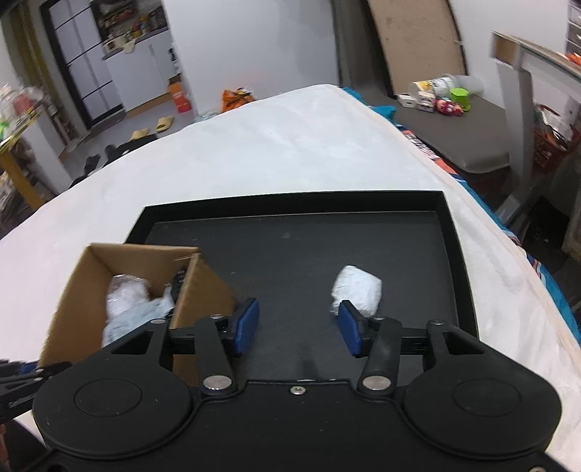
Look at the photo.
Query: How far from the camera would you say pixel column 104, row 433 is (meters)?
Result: Approx. 0.032 m
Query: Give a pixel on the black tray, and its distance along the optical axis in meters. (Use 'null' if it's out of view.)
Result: column 291, row 214, 0.325 m
